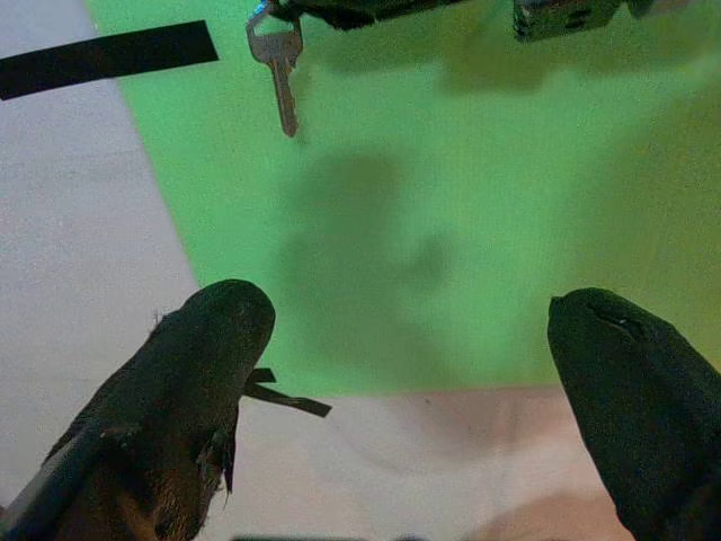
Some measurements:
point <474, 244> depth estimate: 28 centimeters
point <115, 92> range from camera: 23 centimeters
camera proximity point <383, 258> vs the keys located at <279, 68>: The keys located at <279, 68>
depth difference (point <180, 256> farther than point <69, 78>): 6 centimeters
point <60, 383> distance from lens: 36 centimeters
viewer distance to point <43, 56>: 22 centimeters
